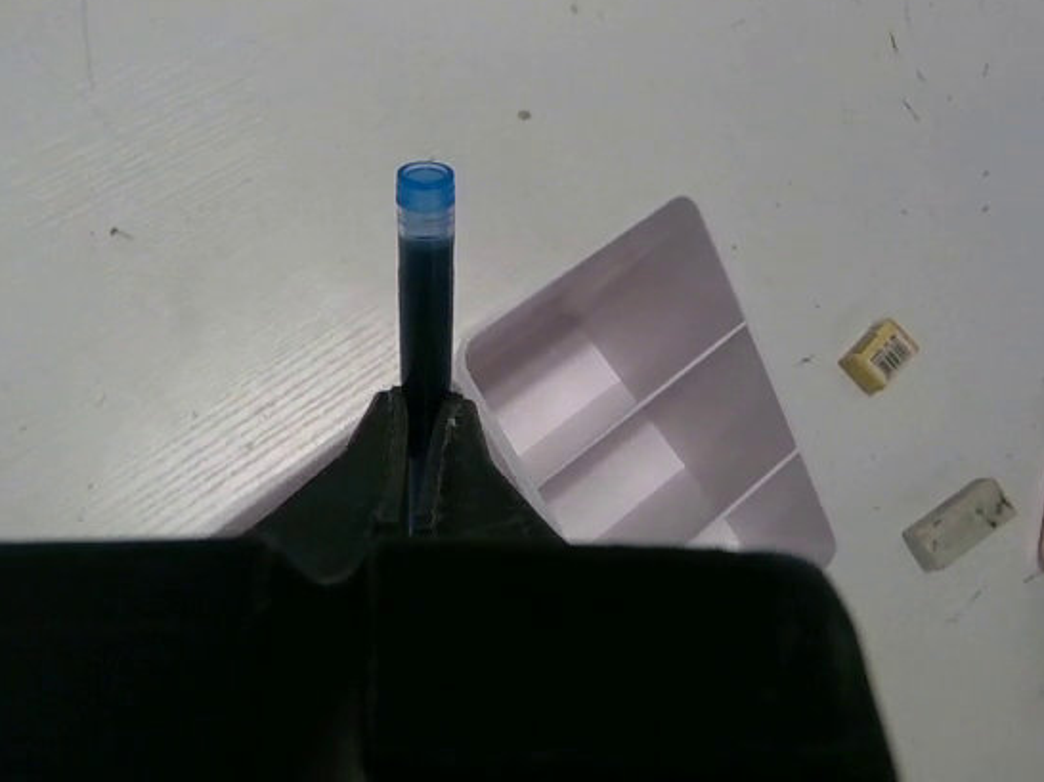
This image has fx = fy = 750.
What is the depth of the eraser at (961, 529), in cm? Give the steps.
Real size ≈ 2.4 cm
Edges: (944, 504), (974, 546)
Size in pixels = √((974 - 944)² + (546 - 504)²) = 52 px
Distance = focal length · real size / size in pixels = 750 · 2.4 / 52 = 34.6 cm
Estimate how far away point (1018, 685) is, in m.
0.354
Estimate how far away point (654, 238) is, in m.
0.257
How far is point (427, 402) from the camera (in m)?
0.143
